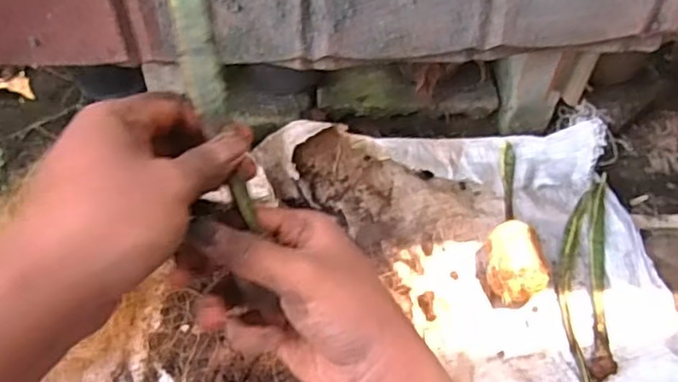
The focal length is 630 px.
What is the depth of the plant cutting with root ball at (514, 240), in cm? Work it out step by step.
Opposite edges: (504, 145), (546, 288)
Actual size: about 20.9 cm
Size in pixels = sqrt((546 - 504)^2 + (288 - 145)^2) = 149 px
Distance from the camera = focal length * actual size / size in pixels = 630 * 20.9 / 149 = 88.4 cm
